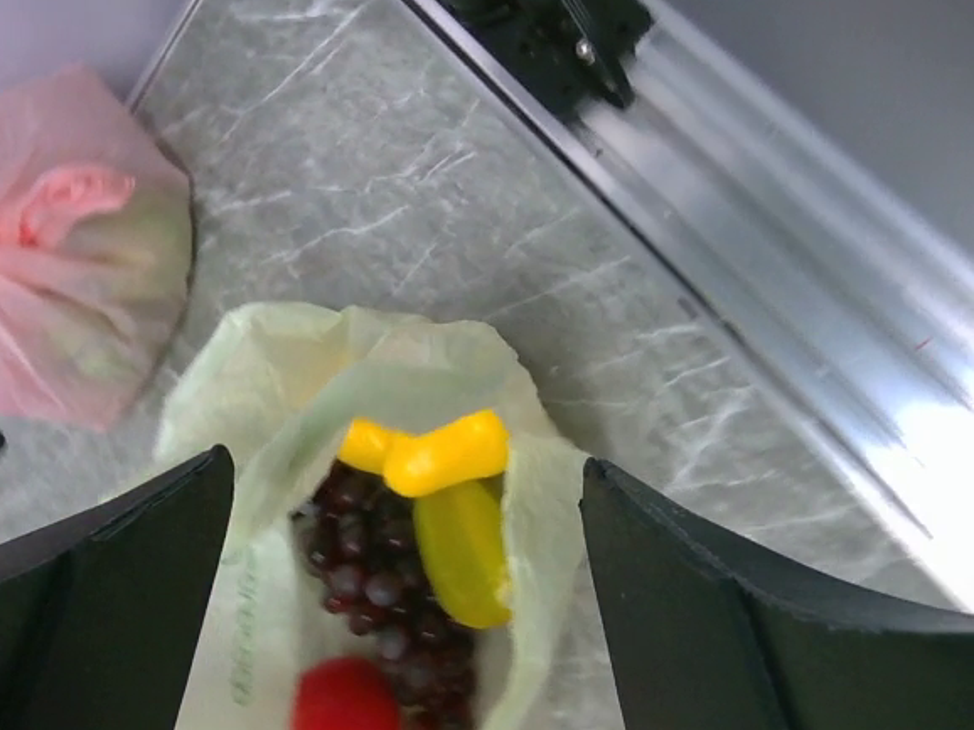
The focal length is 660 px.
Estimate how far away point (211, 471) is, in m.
0.14
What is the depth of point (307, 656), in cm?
39.2
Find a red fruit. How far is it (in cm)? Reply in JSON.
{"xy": [346, 719], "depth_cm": 38.0}
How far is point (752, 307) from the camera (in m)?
0.33
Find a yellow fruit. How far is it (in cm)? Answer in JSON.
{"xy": [459, 520], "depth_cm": 36.4}
